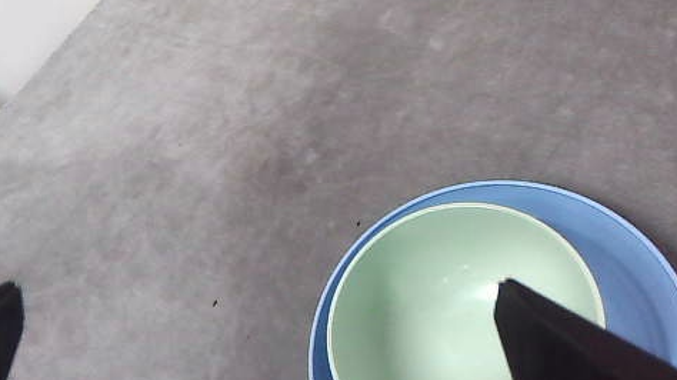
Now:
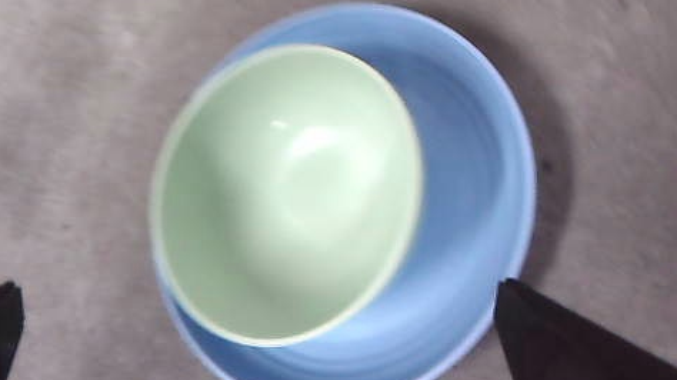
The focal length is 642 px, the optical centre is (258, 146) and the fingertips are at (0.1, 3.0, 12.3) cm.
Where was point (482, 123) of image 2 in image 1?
[653, 323]
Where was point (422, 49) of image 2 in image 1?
[603, 241]
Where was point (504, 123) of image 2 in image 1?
out of view
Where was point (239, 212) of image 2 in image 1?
[397, 334]
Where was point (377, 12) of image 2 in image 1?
[562, 196]
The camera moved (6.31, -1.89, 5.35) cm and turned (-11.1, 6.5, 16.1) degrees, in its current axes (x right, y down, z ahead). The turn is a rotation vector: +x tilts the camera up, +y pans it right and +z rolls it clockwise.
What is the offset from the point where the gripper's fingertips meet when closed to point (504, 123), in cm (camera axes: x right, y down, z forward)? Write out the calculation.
Match in image 1: out of view, so can't triangulate
Depth by eye ≈ 28.4 cm
Right of the camera = (x − centre x) × depth ÷ focal length = (504 − 258) × 28.4 ÷ 642 = 10.9 cm
Down from the camera = (y − centre y) × depth ÷ focal length = (123 − 146) × 28.4 ÷ 642 = -1.0 cm
From the fingertips = (right, down, depth) − fingertips = (10.9, -1.0, 28.4) − (0.1, 3.0, 12.3) = (10.8, -4.0, 16.1) cm
If I closed now, would that point be between the fingertips? no
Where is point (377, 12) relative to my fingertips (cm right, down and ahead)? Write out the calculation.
Match in image 1: (562, 196)
Lens distortion: small
Corrected for the turn = (562, 196) rotated by (11.1, -6.5, -16.1) degrees = (466, -1)
Shift in x = 466 − 377 = 89 px
Pixels from centre = 466 − 258 = 208 px
Depth = (focal length × move right − pixels from centre × move ahead) ÷ shift = (642 × 6.31 − 208 × 5.35) ÷ 89 = (4051.02 − 1112.8) ÷ 89 = 2938.22 ÷ 89 = 33.0 cm
Right of the camera = (x − centre x) × depth ÷ focal length = (377 − 258) × 33.0 ÷ 642 = 6.1 cm
Down from the camera = (y − centre y) × depth ÷ focal length = (12 − 146) × 33.0 ÷ 642 = -6.9 cm
From the fingertips = (right, down, depth) − fingertips = (6.1, -6.9, 33.0) − (0.1, 3.0, 12.3) = (6.0, -9.9, 20.7) cm
If I closed now, would that point be between the fingertips? no
